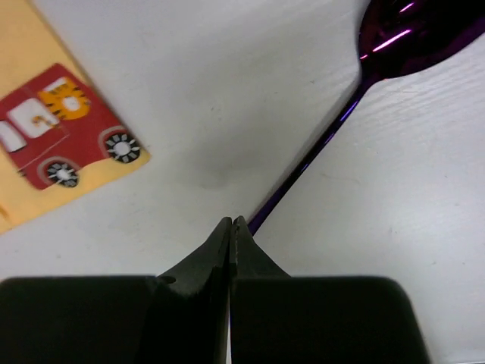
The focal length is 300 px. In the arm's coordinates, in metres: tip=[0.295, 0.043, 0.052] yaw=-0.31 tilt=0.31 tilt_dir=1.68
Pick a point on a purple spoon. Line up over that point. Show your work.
Purple spoon: pixel (406, 36)
Going straight down, the gripper lands at: (241, 189)
Error right in the picture ≈ 0.066 m
Error up in the picture ≈ 0.082 m
Picture right, in the arm's axes = (cos(yaw), sin(yaw)) = (cos(-0.31), sin(-0.31)) = (0.952, -0.305)
Picture up, in the arm's axes = (-sin(yaw), cos(yaw)) = (0.305, 0.952)
Move = error right × picture right + error up × picture up = 0.066 × (0.952, -0.305) + 0.082 × (0.305, 0.952) = (0.088, 0.058) m
Goal = tip + move = (0.295, 0.043) + (0.088, 0.058) = (0.383, 0.101) m
Distance to move = √(0.088² + 0.058²) = 0.105 m
Lined up already (within 0.02 m)? 0.105 ≥ 0.02, so no
